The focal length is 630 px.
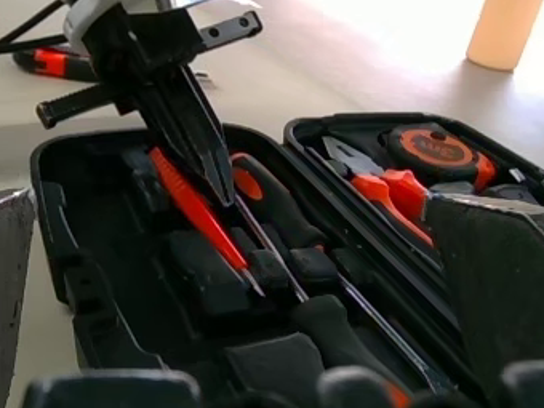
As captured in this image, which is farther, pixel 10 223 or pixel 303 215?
pixel 303 215

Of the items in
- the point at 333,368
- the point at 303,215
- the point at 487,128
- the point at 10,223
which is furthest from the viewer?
the point at 487,128

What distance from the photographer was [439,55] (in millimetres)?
670

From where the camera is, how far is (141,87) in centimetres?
30.4

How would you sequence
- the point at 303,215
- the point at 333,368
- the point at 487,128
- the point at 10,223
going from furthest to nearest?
the point at 487,128 > the point at 303,215 > the point at 333,368 > the point at 10,223

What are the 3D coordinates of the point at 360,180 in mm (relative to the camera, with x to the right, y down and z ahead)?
(45, -13, 335)

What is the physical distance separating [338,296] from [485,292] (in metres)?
0.181

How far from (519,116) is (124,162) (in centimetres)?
37.4

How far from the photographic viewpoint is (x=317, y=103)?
0.493m

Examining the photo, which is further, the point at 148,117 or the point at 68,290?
the point at 148,117

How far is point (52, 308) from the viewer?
0.828 ft

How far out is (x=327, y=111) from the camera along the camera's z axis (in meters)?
0.479

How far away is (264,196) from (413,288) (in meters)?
0.085

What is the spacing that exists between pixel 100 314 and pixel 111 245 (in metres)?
0.057

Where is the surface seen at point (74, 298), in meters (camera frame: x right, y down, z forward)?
(-0.074, 0.035, 0.230)

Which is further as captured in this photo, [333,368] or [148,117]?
[148,117]

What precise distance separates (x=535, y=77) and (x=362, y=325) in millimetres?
499

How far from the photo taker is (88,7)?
272mm

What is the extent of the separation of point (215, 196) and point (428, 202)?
0.201 metres

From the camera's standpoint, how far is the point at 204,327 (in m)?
0.245

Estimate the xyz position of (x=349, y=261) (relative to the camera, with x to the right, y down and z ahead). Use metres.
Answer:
(0.033, 0.025, 0.281)

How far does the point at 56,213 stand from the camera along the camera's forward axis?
265mm

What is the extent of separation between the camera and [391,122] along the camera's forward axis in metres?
0.425
